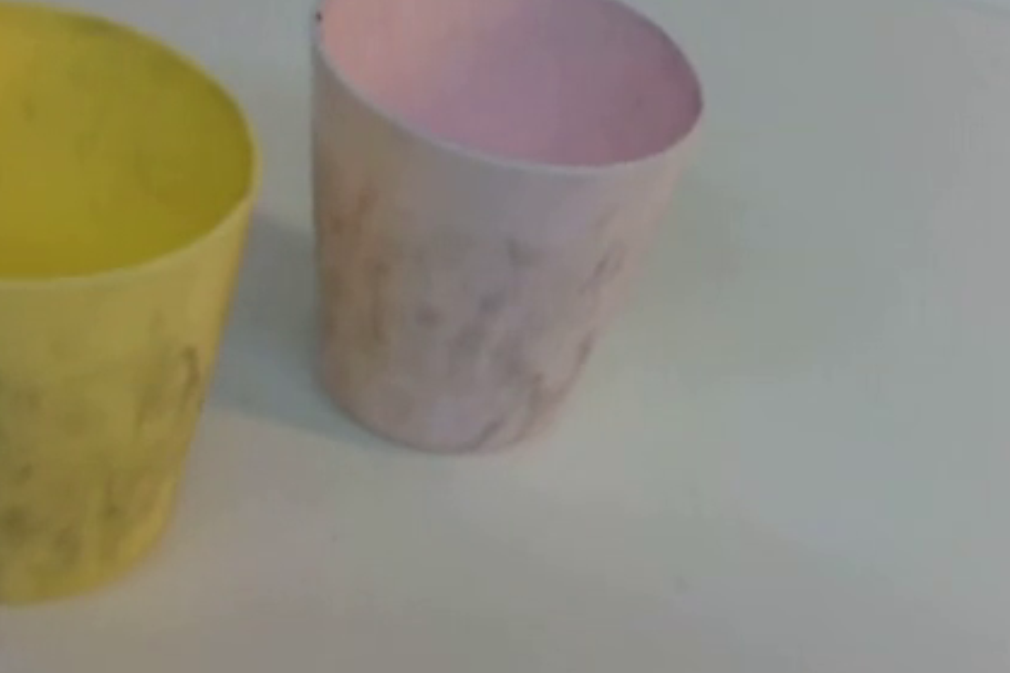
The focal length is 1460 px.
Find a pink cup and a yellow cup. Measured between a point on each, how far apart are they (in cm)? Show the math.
Pink cup: at (505, 114), depth ≈ 33.2 cm
Yellow cup: at (54, 172), depth ≈ 27.4 cm
Difference across the image ≈ 8.3 cm
Depth difference = 33.2 - 27.4 = 5.8 cm
Distance = sqrt(difference across the image^2 + depth difference^2) = sqrt(8.3^2 + 5.8^2) = 10.1 cm
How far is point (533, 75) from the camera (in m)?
0.326
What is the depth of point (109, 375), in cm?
23.0
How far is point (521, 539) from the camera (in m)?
0.317
